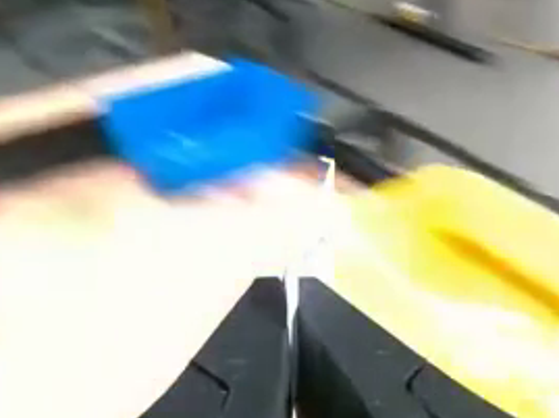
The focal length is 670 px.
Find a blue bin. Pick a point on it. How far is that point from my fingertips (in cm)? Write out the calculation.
Where the fingertips would meet: at (296, 300), depth: about 10.9 cm
Blue bin: at (244, 138), depth: about 54.1 cm
Forward = object depth - fingertip depth = 54.1 - 10.9 = 43.2 cm
Right of the fingertips: about 0.0 cm
Down from the fingertips: about -5.6 cm
Total distance = sqrt(forward^2 + right^2 + down^2) = sqrt(43.2^2 + 0.0^2 + (-5.6)^2) = 43.6 cm
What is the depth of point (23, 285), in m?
0.454
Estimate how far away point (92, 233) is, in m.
0.504
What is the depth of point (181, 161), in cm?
52.5
